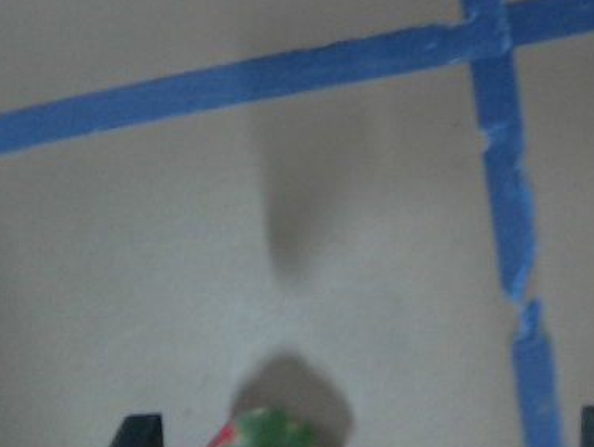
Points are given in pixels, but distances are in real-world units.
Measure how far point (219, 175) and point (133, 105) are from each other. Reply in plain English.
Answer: Measured in 3D, the distance from point (219, 175) to point (133, 105) is 2.7 centimeters.
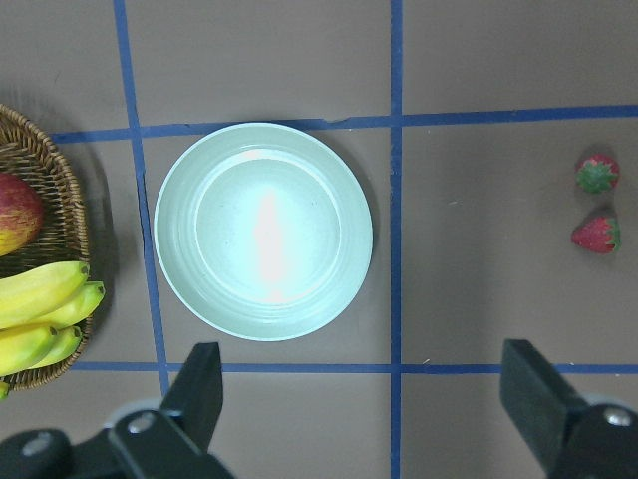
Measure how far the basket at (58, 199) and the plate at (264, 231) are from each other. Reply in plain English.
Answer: Measured in 3D, the distance from the basket at (58, 199) to the plate at (264, 231) is 19.8 centimeters.
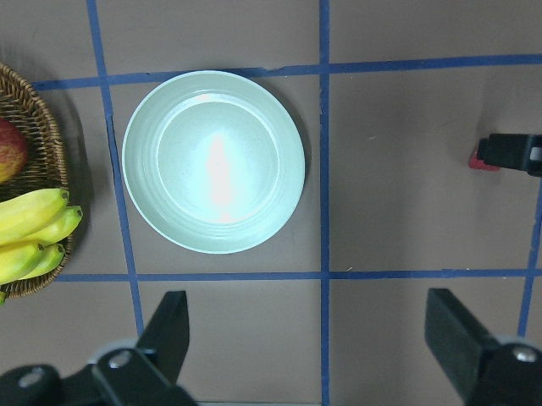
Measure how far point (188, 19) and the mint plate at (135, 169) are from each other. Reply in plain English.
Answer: Measured in 3D, the distance from point (188, 19) to the mint plate at (135, 169) is 16.7 centimeters.
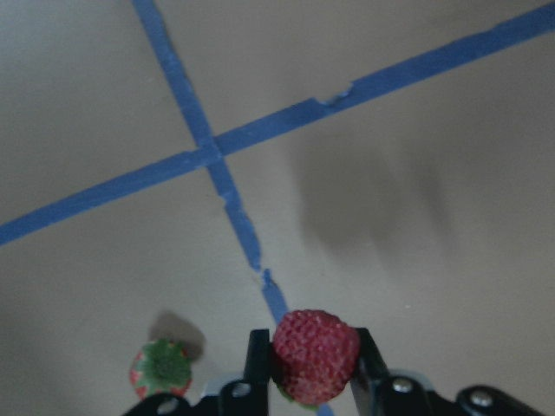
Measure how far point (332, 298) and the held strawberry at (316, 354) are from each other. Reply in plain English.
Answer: Measured in 3D, the distance from point (332, 298) to the held strawberry at (316, 354) is 7.3 centimeters.
